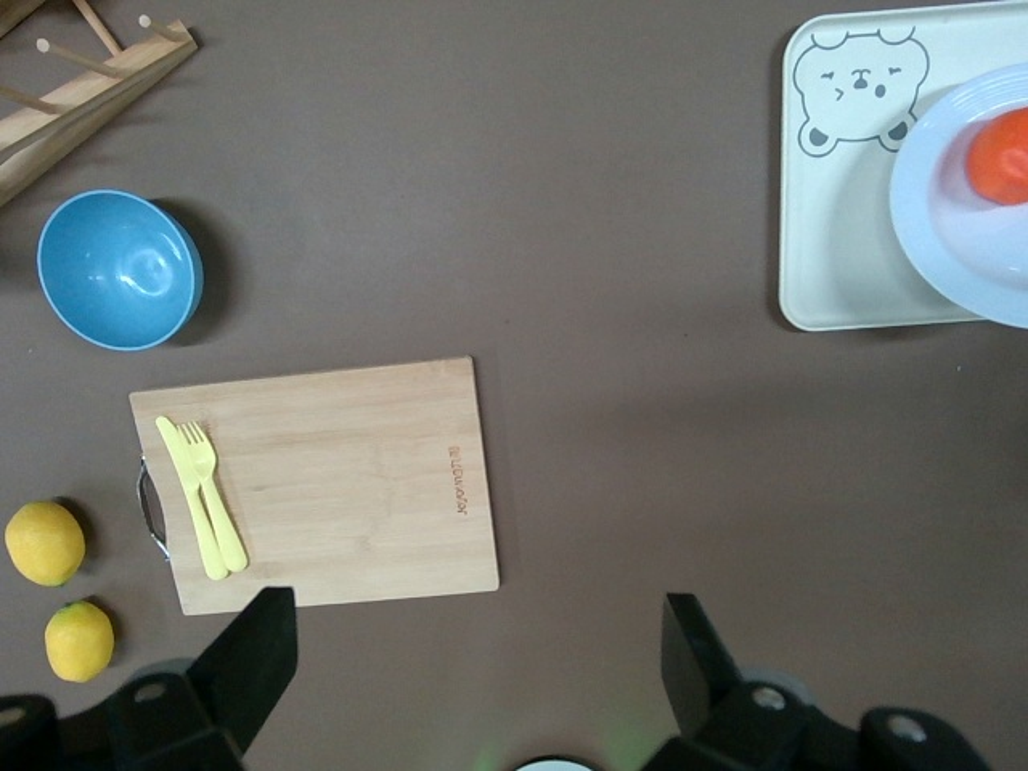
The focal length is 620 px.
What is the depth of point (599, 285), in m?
0.576
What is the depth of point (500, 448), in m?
0.610
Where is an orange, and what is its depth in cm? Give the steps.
Pixel: (999, 158)
Opposite edges: (996, 118), (996, 203)
Span in the image = 203 - 118 = 85 px
True span ~ 7.2 cm
Depth = focal length * true span / span in the image = 620 * 7.2 / 85 = 52.5 cm
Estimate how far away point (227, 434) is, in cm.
59.8
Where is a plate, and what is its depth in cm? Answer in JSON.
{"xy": [964, 211], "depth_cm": 55.5}
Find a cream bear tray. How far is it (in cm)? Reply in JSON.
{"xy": [836, 211], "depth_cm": 55.7}
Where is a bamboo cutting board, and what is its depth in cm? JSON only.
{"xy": [322, 482], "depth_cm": 60.8}
